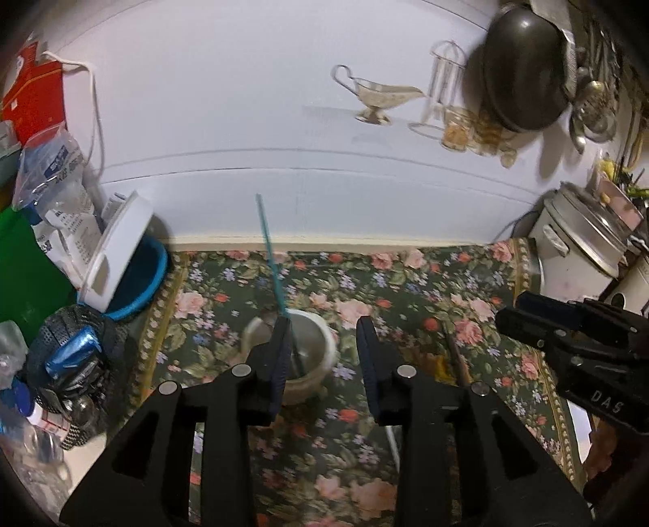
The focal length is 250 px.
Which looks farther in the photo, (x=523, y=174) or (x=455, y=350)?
(x=523, y=174)

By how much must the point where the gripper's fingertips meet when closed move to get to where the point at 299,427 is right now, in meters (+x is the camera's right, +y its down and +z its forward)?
(-0.031, 0.163, 0.117)

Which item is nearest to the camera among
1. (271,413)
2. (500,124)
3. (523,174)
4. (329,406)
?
(271,413)

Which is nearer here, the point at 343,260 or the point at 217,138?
the point at 217,138

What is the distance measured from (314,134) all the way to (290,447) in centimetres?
40.1

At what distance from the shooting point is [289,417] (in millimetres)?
256

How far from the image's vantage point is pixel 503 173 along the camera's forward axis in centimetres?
37.3

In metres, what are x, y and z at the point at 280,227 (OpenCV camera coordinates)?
(-0.075, -0.059, 0.419)

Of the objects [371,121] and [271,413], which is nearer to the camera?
[271,413]

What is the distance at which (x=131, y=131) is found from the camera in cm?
25.2

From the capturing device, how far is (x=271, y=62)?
0.235 metres

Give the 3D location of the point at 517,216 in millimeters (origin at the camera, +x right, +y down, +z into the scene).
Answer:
(452, -107, 452)

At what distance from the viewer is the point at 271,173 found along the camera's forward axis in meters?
0.349

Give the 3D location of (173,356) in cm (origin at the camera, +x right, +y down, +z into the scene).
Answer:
(-21.2, 13.4, 28.5)

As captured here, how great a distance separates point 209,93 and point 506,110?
1.396ft

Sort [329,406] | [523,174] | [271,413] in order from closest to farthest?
[271,413], [329,406], [523,174]

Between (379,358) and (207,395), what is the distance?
6.0 centimetres

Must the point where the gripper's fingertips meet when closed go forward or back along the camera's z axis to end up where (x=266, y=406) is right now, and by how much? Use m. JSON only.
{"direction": "back", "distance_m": 0.064}

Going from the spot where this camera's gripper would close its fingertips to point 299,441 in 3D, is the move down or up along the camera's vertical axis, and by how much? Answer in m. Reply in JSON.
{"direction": "down", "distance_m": 0.175}

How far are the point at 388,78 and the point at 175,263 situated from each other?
459 mm

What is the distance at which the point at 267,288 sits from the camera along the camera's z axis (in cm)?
39.9

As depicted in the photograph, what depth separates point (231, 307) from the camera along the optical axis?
362 millimetres

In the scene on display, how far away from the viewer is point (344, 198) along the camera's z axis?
0.394 m

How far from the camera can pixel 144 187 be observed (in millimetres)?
322

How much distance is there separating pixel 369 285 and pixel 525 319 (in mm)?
326

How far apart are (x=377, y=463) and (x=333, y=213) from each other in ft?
1.235

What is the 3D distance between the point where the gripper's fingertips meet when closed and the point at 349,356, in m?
0.222
